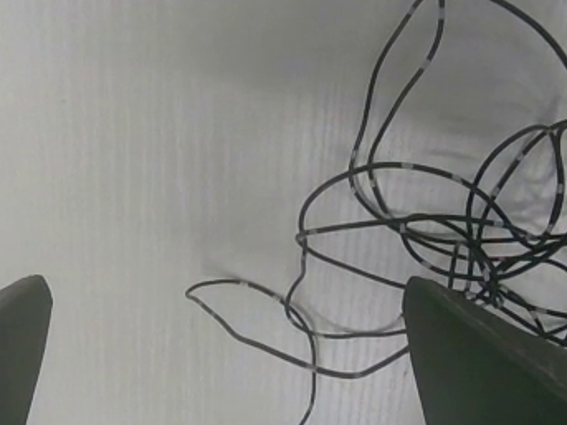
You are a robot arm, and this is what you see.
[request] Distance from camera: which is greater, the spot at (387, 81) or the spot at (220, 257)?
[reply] The spot at (220, 257) sits farther back.
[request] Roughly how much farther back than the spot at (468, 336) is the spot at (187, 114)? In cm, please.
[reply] Something like 10.0 cm.
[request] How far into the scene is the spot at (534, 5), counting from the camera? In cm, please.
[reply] Looks like 17.7 cm.
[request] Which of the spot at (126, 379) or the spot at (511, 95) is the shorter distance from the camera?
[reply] The nearer one is the spot at (511, 95).
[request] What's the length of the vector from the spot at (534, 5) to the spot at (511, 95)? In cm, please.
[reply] ~2.4 cm
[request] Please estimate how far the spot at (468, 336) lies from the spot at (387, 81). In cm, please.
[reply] Around 10.1 cm, point to point.
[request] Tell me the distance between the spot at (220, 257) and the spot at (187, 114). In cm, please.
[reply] Just about 5.3 cm.
